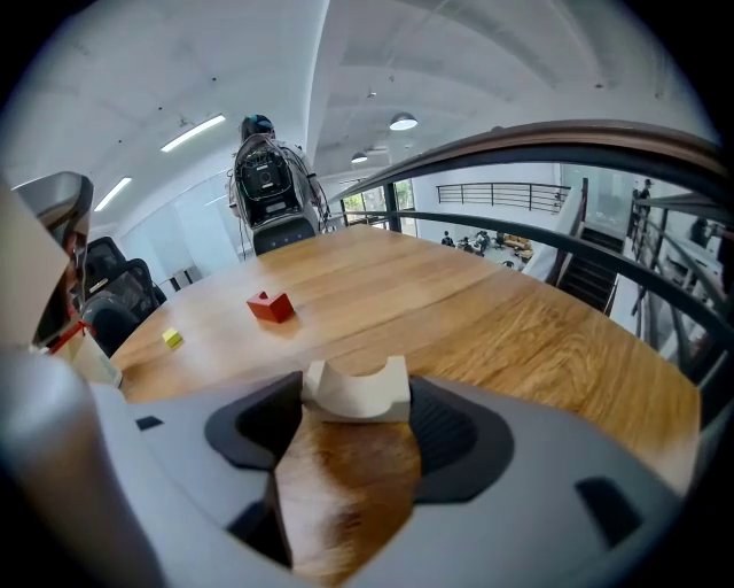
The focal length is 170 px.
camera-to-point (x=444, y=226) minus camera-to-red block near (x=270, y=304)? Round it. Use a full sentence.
Along the optical axis, point (x=444, y=226) lies beyond the red block near (x=270, y=304) by 19 feet.
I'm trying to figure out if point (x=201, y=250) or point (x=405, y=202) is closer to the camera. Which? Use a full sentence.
Depth-wise, of point (x=201, y=250) and point (x=405, y=202), the nearer is point (x=201, y=250).
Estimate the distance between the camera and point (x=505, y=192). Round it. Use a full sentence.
The camera is separated from point (x=505, y=192) by 12 feet.
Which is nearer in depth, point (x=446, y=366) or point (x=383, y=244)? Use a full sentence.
Comparing point (x=446, y=366) and point (x=383, y=244), the smaller distance from the camera belongs to point (x=446, y=366).
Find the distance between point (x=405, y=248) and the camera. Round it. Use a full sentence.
The estimated depth of point (x=405, y=248) from the camera is 1 foot.
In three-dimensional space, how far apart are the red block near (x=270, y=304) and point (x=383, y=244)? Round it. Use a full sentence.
A string stretched from the red block near (x=270, y=304) to point (x=383, y=244) would measure 1 foot.
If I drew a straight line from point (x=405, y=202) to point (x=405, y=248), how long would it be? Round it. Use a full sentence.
The distance of point (x=405, y=202) from point (x=405, y=248) is about 26 feet.
